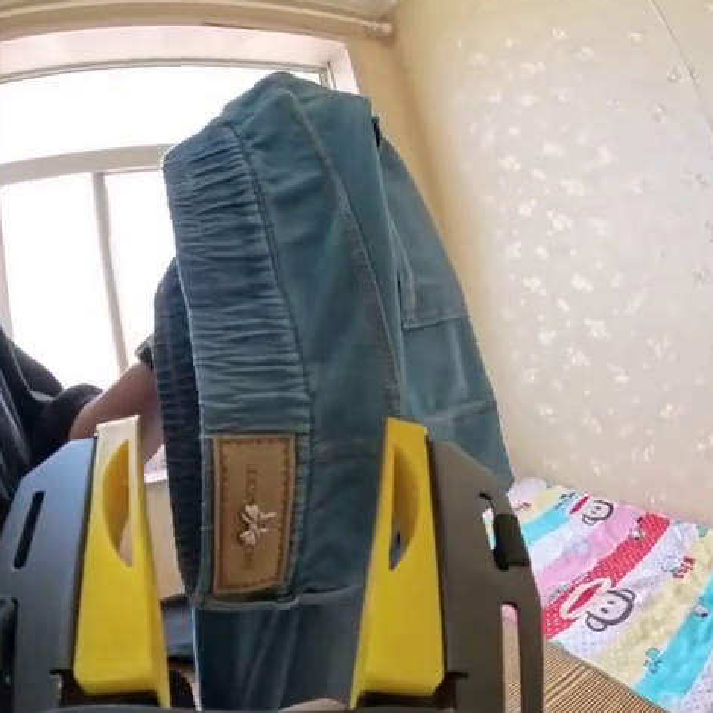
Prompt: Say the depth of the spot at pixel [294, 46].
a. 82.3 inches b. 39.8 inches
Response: a

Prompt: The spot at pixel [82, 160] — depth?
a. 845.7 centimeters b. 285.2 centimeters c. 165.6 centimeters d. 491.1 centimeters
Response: c

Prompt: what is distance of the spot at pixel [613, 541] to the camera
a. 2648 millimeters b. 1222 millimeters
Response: b

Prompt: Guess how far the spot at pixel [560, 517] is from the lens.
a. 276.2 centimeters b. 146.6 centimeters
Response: b

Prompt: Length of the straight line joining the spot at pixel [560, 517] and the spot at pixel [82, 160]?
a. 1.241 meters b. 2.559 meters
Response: b

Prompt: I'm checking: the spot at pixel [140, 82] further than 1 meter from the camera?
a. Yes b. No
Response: a

